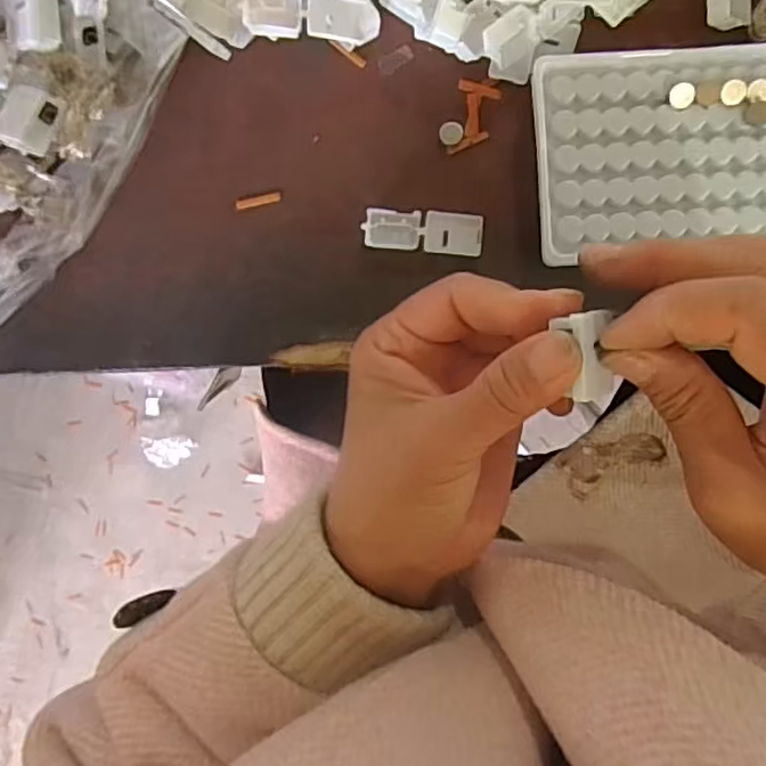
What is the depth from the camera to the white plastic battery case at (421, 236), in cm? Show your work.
Opposite edges: (360, 226), (483, 236)
Real size across the view ≈ 5.9 cm
Apparent size = sqrt((483 - 360)^2 + (236 - 226)^2) = 123 px
Focal length ≈ 680 px
Distance = focal length * real size / apparent size = 680 * 5.9 / 123 = 32.6 cm
